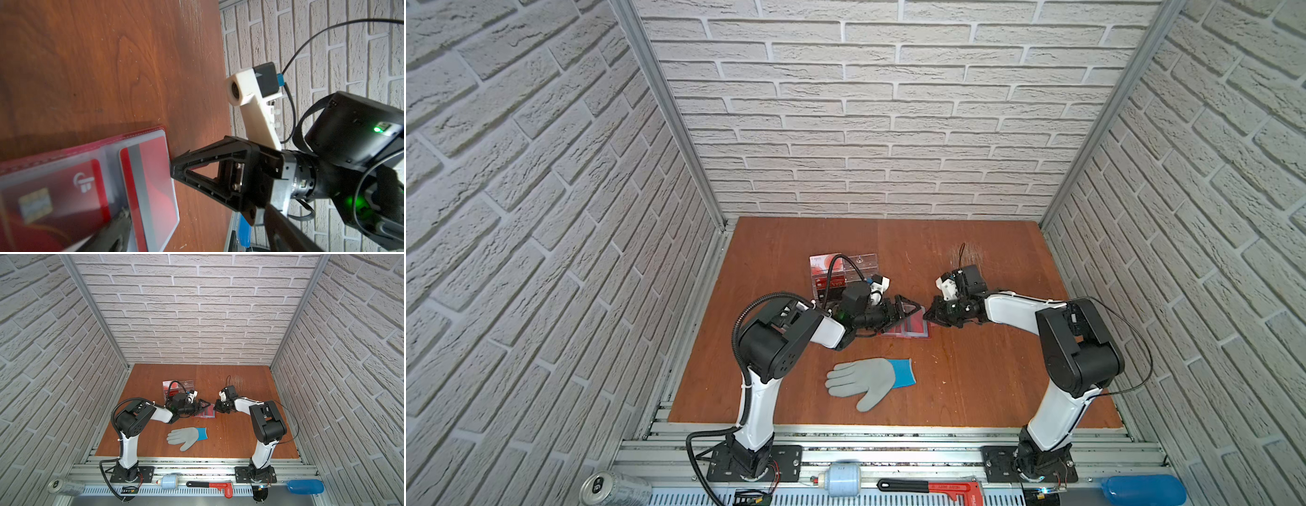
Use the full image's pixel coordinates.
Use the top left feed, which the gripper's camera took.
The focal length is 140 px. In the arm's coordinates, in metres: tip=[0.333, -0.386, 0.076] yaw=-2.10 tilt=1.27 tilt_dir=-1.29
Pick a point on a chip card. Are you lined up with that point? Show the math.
Chip card: at (54, 196)
Going straight down, the gripper lands at: (145, 208)
Offset right in the image ≈ -0.057 m
Offset up in the image ≈ 0.014 m
Image right, in the arm's axes = (cos(yaw), sin(yaw)) = (cos(-2.10), sin(-2.10)) = (-0.505, -0.863)
Image up, in the arm's axes = (-sin(yaw), cos(yaw)) = (0.863, -0.505)
Move = offset right · image right + offset up · image up = -0.057 · (-0.505, -0.863) + 0.014 · (0.863, -0.505) = (0.041, 0.042) m
Target = tip + move = (0.333, -0.386) + (0.041, 0.042) = (0.374, -0.344) m
Distance to move = √(0.041² + 0.042²) = 0.059 m
Lined up (within 0.02 m)? 0.059 ≥ 0.02, so no
